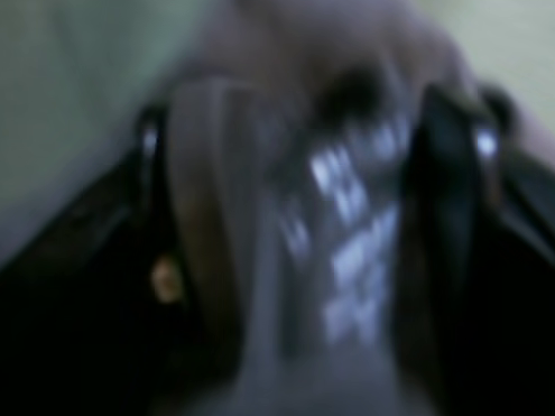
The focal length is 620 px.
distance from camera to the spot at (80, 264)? 7.7 cm
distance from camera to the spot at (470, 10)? 17.5 cm
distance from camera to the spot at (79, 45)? 20.8 cm
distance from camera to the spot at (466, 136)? 8.7 cm
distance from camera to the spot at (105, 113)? 19.9 cm
